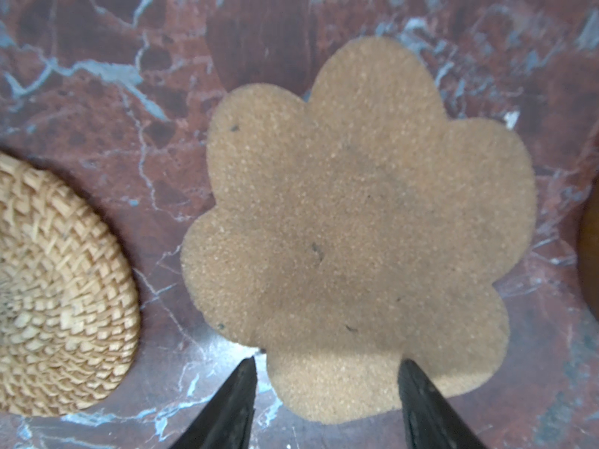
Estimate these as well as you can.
Input: Taking depth into account, what's the distance between the tan paw-shaped coaster located at (366, 226) and the golden rattan coaster located at (57, 318)?
(a) 80 mm
(b) 122 mm
Output: (b) 122 mm
Input: What depth does the camera see the golden rattan coaster located at (57, 318) at?
(a) 53 mm
(b) 98 mm
Output: (b) 98 mm
Input: the tan paw-shaped coaster located at (366, 226) broader than 200 mm
(a) Yes
(b) No
Output: (b) No
Input: What is the distance between the camera and the tan paw-shaped coaster located at (366, 226)?
(a) 49 mm
(b) 84 mm
Output: (b) 84 mm
